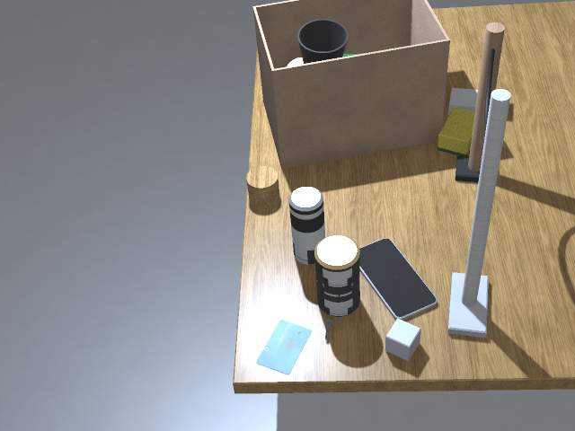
| distance from camera to the card near (284, 347) | 4.0 ft |
| distance from camera to the phone near (394, 279) | 4.2 ft |
| the can near (338, 276) range from camera | 3.9 ft |
